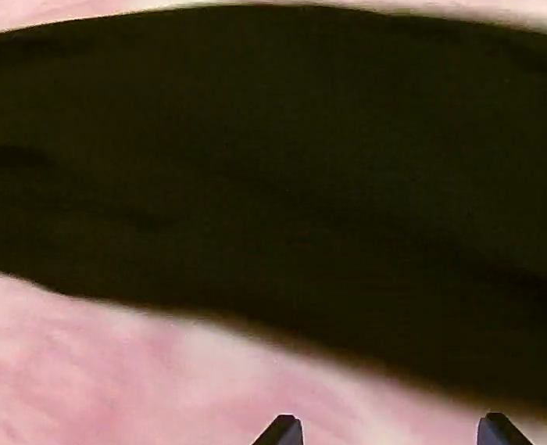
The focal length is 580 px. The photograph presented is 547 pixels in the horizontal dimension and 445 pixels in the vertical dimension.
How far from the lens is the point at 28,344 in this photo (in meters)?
0.28

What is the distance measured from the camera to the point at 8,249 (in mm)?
313

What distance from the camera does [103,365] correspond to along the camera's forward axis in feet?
0.88

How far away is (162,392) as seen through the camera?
254mm
